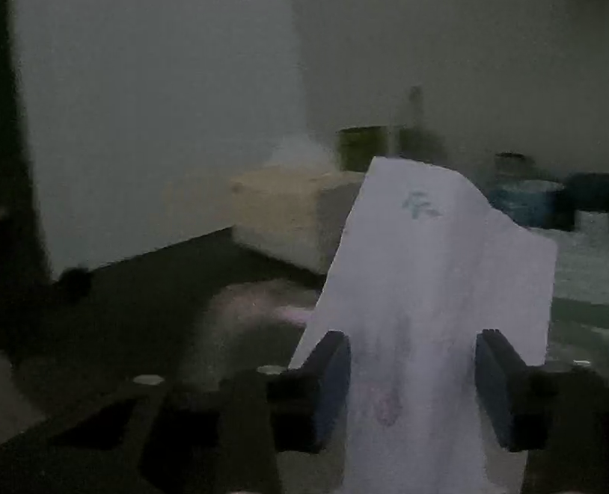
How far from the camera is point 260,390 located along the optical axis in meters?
0.092

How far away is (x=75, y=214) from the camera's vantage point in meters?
1.306

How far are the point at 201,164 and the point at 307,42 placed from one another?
0.369 m

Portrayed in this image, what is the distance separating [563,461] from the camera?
0.063m

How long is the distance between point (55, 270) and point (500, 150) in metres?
1.112

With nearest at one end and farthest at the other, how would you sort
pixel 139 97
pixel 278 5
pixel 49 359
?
pixel 49 359 < pixel 278 5 < pixel 139 97

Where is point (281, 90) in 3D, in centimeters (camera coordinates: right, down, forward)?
(-4.1, -24.9, 87.4)

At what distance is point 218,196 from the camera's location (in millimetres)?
1062

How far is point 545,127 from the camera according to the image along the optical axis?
1.917 feet

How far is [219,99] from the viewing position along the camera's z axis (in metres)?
0.991

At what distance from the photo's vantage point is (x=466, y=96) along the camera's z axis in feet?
2.124

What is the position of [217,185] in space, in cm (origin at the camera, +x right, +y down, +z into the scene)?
(-16.8, -11.5, 105.9)

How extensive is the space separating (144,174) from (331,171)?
0.856 m

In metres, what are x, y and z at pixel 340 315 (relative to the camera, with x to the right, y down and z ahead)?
(0.010, 0.020, 0.161)

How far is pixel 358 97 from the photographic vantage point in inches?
30.33

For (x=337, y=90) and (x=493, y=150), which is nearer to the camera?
(x=493, y=150)

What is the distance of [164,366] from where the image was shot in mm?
359

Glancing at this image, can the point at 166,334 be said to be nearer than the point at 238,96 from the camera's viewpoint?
Yes

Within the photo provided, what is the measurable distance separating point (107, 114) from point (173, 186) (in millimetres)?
358

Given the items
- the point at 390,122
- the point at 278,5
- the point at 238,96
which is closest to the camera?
the point at 390,122

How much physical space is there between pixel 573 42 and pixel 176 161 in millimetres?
829

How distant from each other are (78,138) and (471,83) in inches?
38.85

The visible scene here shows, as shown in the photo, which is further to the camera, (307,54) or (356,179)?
(307,54)
